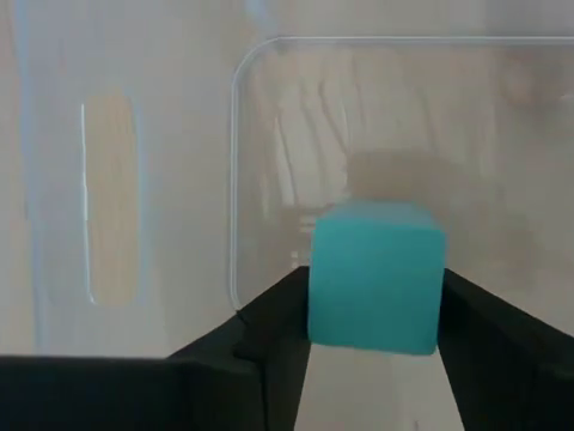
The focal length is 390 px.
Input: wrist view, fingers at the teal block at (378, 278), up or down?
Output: In the picture, up.
